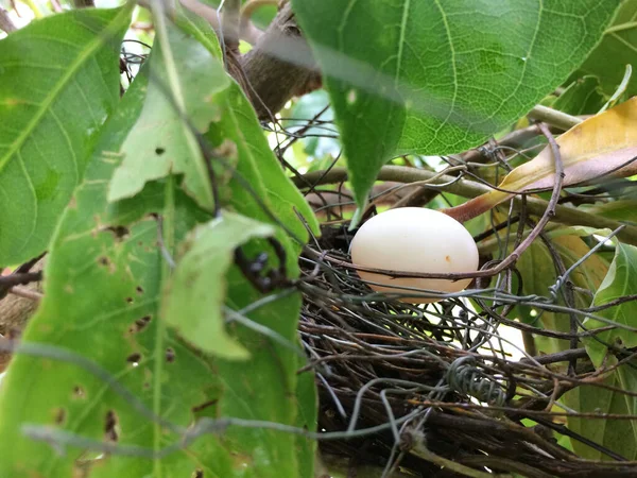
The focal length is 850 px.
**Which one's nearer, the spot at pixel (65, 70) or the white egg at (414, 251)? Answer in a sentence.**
The nearer one is the spot at pixel (65, 70).

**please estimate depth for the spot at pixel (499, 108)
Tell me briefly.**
Roughly 16.0 cm from the viewpoint.

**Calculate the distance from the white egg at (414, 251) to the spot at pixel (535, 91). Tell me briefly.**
Straight line: 4.6 cm.

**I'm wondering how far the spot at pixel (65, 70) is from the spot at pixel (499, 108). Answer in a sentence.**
It comes to 8.2 cm.

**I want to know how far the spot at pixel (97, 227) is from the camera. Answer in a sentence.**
I'd say 14.2 cm.

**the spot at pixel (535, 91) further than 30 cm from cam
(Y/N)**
N

